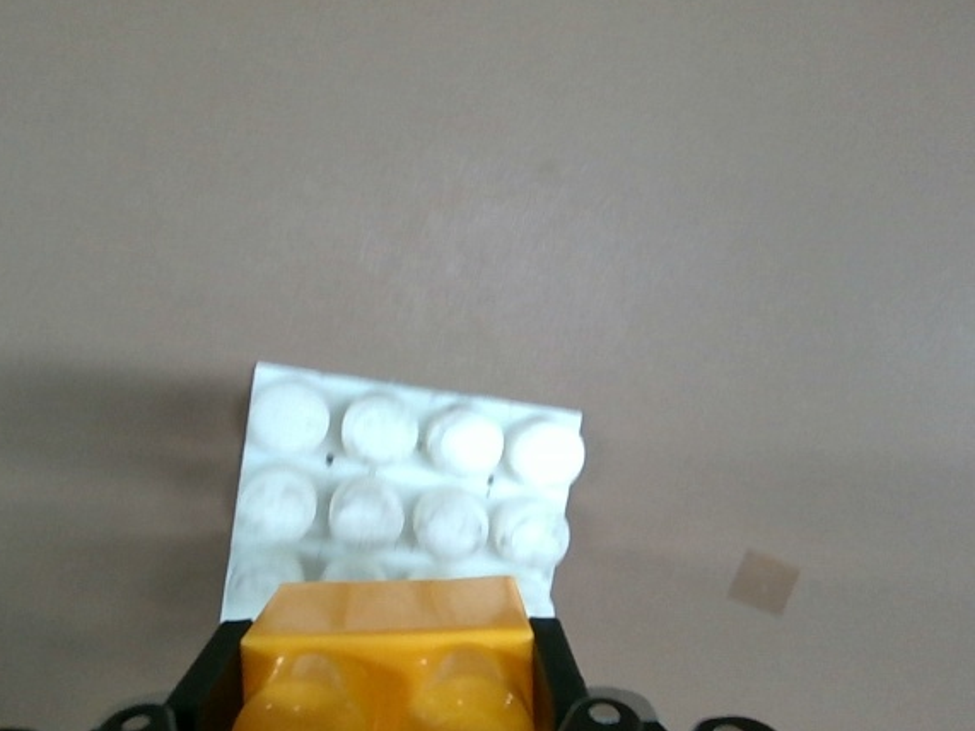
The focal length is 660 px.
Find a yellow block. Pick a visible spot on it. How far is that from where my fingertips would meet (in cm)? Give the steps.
Where the fingertips would meet: pixel (392, 647), depth ≈ 16.4 cm
Yellow block: pixel (397, 675), depth ≈ 13.6 cm
Forward = object depth − fingertip depth = 13.6 − 16.4 = -2.8 cm
Right of the fingertips ≈ 0.3 cm
Down from the fingertips ≈ -0.5 cm
Straight-line distance = √(forward² + right² + down²) = √((-2.8)² + 0.3² + (-0.5)²) = 2.9 cm
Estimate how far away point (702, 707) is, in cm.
29.3
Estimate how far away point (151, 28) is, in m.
0.231
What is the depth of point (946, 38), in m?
0.273
